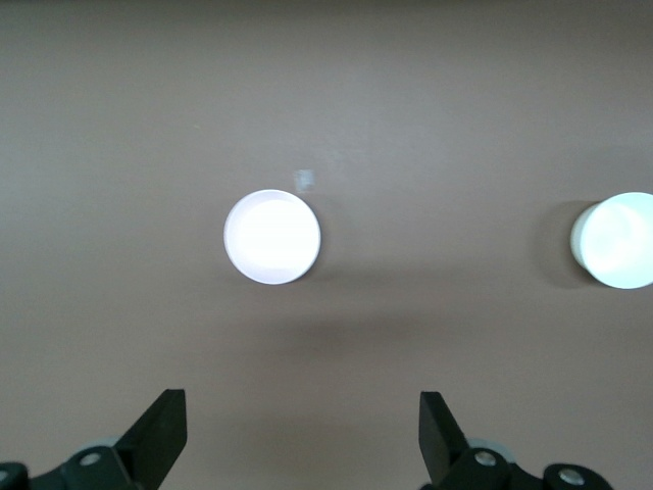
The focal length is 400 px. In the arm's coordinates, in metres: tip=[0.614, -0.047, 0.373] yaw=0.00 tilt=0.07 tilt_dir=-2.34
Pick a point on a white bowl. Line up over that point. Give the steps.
White bowl: pixel (270, 227)
Going straight down, the gripper lands at: (336, 255)
Gap right in the picture ≈ -0.089 m
Gap up in the picture ≈ 0.040 m
Picture right, in the arm's axes = (cos(yaw), sin(yaw)) = (cos(0.00), sin(0.00)) = (1.000, 0.000)
Picture up, in the arm's axes = (-sin(yaw), cos(yaw)) = (0.000, 1.000)
Move = gap right × picture right + gap up × picture up = -0.089 × (1.000, 0.000) + 0.040 × (0.000, 1.000) = (-0.089, 0.040) m
Goal = tip + move = (0.614, -0.047) + (-0.089, 0.040) = (0.525, -0.007) m
Length of the move = √((-0.089)² + 0.040²) = 0.098 m
Lined up before the move (within 0.02 m)? 0.098 ≥ 0.02, so no
